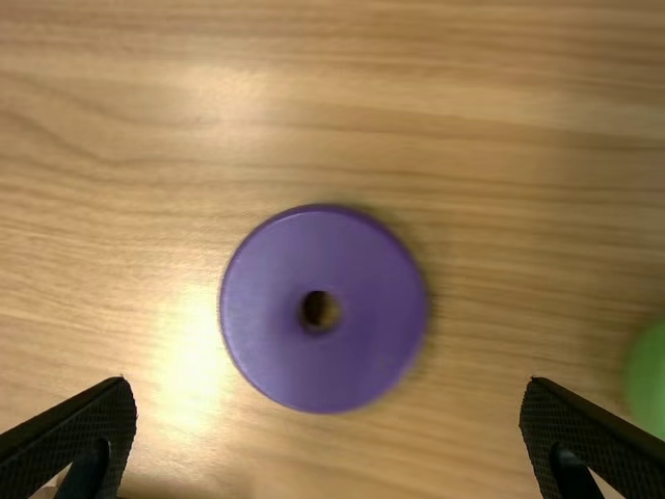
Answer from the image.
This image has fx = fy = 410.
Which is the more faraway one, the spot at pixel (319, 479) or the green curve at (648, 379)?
I'd go with the spot at pixel (319, 479).
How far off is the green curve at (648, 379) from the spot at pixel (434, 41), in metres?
The distance is about 0.144 m.
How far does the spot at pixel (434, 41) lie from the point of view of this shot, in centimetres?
Approximately 15.6 cm.
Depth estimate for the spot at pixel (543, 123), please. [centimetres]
15.3 cm from the camera.
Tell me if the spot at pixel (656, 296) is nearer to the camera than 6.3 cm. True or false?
False.
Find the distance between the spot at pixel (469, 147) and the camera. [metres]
Roughly 0.156 m.
